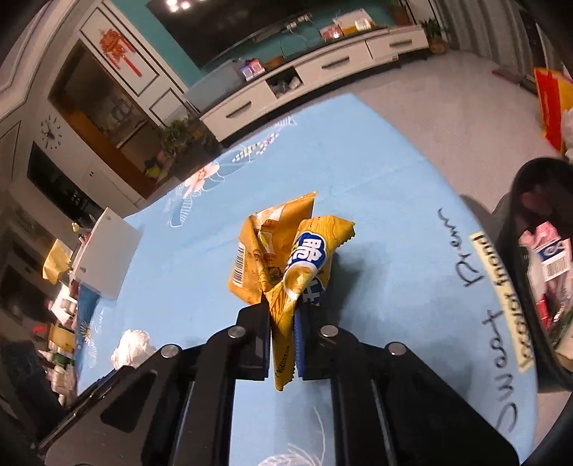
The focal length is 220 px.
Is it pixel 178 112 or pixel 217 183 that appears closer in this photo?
pixel 217 183

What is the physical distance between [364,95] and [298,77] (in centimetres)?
52.5

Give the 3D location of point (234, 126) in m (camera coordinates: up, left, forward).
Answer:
(0.837, 0.388, 1.567)

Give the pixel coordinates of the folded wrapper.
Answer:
(287,258)

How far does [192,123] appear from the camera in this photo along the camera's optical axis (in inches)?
63.21

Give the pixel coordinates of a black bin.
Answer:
(516, 229)

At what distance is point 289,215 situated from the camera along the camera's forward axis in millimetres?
152

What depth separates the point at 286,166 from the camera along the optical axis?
0.29 m

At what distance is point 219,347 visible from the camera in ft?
0.22

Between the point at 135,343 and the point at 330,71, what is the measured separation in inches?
69.73

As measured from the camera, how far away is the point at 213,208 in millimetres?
326

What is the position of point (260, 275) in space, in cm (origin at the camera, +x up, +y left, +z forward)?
(-2.7, 1.5, 13.8)

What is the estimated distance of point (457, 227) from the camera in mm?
129

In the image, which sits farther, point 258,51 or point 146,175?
point 146,175

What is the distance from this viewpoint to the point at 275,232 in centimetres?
15.3

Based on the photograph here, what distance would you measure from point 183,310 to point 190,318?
0.80 inches

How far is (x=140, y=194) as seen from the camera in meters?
2.31

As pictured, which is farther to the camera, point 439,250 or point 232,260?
point 232,260

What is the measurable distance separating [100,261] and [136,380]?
1.498ft

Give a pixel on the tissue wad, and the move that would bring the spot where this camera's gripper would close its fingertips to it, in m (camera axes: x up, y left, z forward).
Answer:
[133,346], offset (-0.058, 0.126, 0.003)
